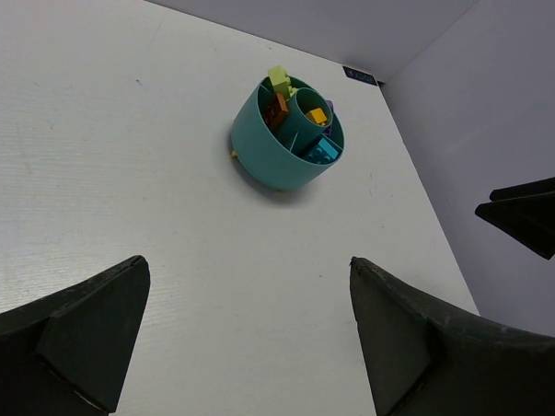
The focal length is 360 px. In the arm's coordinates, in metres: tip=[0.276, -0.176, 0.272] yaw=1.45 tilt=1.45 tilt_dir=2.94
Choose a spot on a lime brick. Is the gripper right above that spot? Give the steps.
Lime brick: pixel (279, 82)
Going straight down, the gripper lands at: (108, 361)
Offset right in the image ~ 0.114 m
Offset up in the image ~ 0.333 m
Image right, in the arm's axes = (cos(yaw), sin(yaw)) = (cos(1.45), sin(1.45)) = (0.121, 0.993)
Image up, in the arm's axes = (-sin(yaw), cos(yaw)) = (-0.993, 0.121)
Move = offset right * image right + offset up * image up = 0.114 * (0.121, 0.993) + 0.333 * (-0.993, 0.121) = (-0.317, 0.153) m
Target = tip + move = (0.276, -0.176) + (-0.317, 0.153) = (-0.041, -0.023) m
Length of the move = sqrt((-0.317)**2 + 0.153**2) = 0.352 m
Lined up (within 0.02 m)? 0.352 >= 0.02, so no
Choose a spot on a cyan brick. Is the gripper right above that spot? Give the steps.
Cyan brick: pixel (322, 152)
Going straight down, the gripper lands at: (108, 361)
Offset right in the image ~ 0.203 m
Offset up in the image ~ 0.277 m
Image right, in the arm's axes = (cos(yaw), sin(yaw)) = (cos(1.45), sin(1.45)) = (0.121, 0.993)
Image up, in the arm's axes = (-sin(yaw), cos(yaw)) = (-0.993, 0.121)
Move = offset right * image right + offset up * image up = 0.203 * (0.121, 0.993) + 0.277 * (-0.993, 0.121) = (-0.250, 0.235) m
Target = tip + move = (0.276, -0.176) + (-0.250, 0.235) = (0.026, 0.059) m
Length of the move = sqrt((-0.250)**2 + 0.235**2) = 0.343 m
Lined up (within 0.02 m)? 0.343 >= 0.02, so no
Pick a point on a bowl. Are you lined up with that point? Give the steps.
Bowl: pixel (260, 138)
Going straight down, the gripper lands at: (108, 361)
Offset right in the image ~ 0.113 m
Offset up in the image ~ 0.270 m
Image right, in the arm's axes = (cos(yaw), sin(yaw)) = (cos(1.45), sin(1.45)) = (0.121, 0.993)
Image up, in the arm's axes = (-sin(yaw), cos(yaw)) = (-0.993, 0.121)
Move = offset right * image right + offset up * image up = 0.113 * (0.121, 0.993) + 0.270 * (-0.993, 0.121) = (-0.254, 0.145) m
Target = tip + move = (0.276, -0.176) + (-0.254, 0.145) = (0.022, -0.031) m
Length of the move = sqrt((-0.254)**2 + 0.145**2) = 0.292 m
Lined up (within 0.02 m)? 0.292 >= 0.02, so no
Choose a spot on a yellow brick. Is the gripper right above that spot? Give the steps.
Yellow brick: pixel (316, 116)
Going straight down, the gripper lands at: (108, 361)
Offset right in the image ~ 0.173 m
Offset up in the image ~ 0.305 m
Image right, in the arm's axes = (cos(yaw), sin(yaw)) = (cos(1.45), sin(1.45)) = (0.121, 0.993)
Image up, in the arm's axes = (-sin(yaw), cos(yaw)) = (-0.993, 0.121)
Move = offset right * image right + offset up * image up = 0.173 * (0.121, 0.993) + 0.305 * (-0.993, 0.121) = (-0.282, 0.209) m
Target = tip + move = (0.276, -0.176) + (-0.282, 0.209) = (-0.006, 0.033) m
Length of the move = sqrt((-0.282)**2 + 0.209**2) = 0.351 m
Lined up (within 0.02 m)? 0.351 >= 0.02, so no
